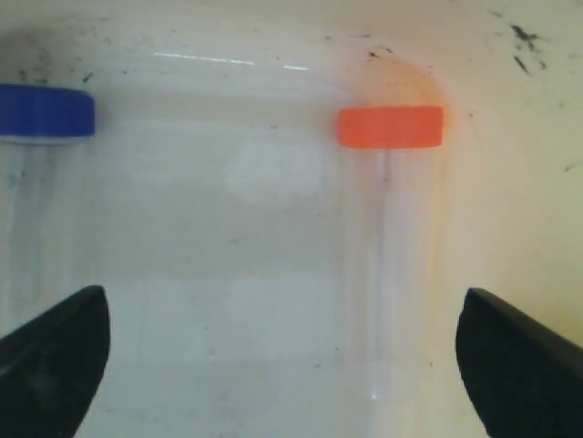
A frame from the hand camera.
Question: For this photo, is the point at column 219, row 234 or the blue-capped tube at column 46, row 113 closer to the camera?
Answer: It looks like the blue-capped tube at column 46, row 113 is nearer.

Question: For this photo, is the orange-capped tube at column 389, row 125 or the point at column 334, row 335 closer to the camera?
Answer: It looks like the orange-capped tube at column 389, row 125 is nearer.

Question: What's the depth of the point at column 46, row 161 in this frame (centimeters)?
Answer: About 14.9 cm.

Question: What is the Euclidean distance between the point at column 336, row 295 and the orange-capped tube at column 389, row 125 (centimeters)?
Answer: About 6.8 cm, straight-line.

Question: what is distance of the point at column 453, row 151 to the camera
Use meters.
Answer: Somewhere near 0.174 m.

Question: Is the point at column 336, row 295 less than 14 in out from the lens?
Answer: Yes.

